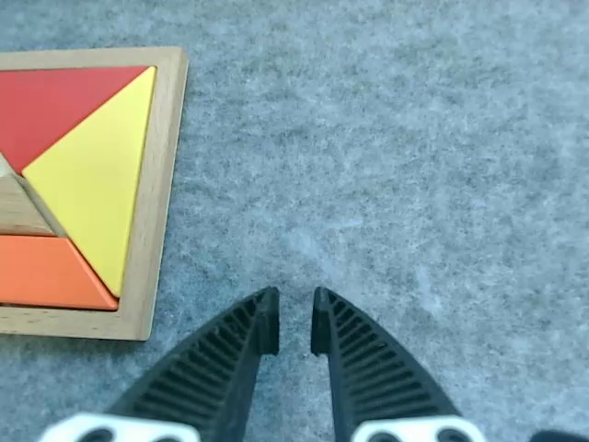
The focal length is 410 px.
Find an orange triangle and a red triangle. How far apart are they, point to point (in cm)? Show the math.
Orange triangle: at (46, 272), depth ≈ 15.2 cm
Red triangle: at (43, 101), depth ≈ 17.5 cm
Gap in the image plane ≈ 7.1 cm
Depth gap = 17.5 − 15.2 = 2.3 cm
Total distance = √(gap in the image plane² + depth gap²) = √(7.1² + 2.3²) = 7.5 cm
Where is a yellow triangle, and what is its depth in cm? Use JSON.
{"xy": [85, 177], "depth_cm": 16.2}
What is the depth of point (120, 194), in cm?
15.9
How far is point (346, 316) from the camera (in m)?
0.117
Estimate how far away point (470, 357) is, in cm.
14.0
